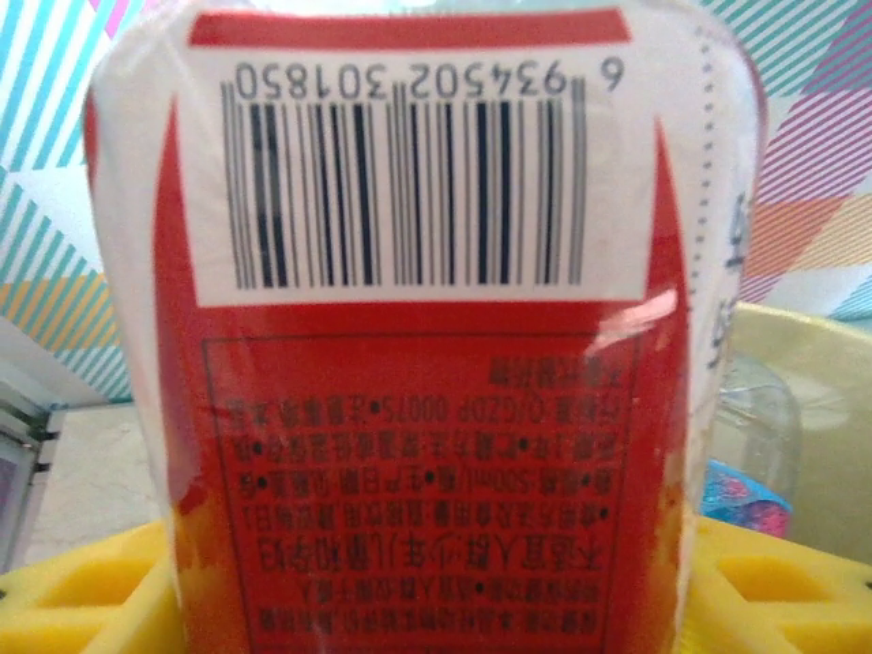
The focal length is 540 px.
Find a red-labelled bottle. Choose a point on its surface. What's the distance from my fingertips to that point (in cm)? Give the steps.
Where the fingertips would meet: at (432, 531), depth ~ 9.3 cm
Red-labelled bottle: at (409, 410), depth ~ 5.2 cm
Ahead = object depth - fingertip depth = 5.2 - 9.3 = -4.1 cm
Right of the fingertips ~ -0.3 cm
Down from the fingertips ~ -2.7 cm
Distance = sqrt(ahead**2 + right**2 + down**2) = sqrt((-4.1)**2 + (-0.3)**2 + (-2.7)**2) = 4.9 cm
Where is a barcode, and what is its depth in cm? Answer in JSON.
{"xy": [409, 177], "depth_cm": 4.8}
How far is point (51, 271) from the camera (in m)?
0.352
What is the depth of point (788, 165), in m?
0.344
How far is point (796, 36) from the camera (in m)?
0.269
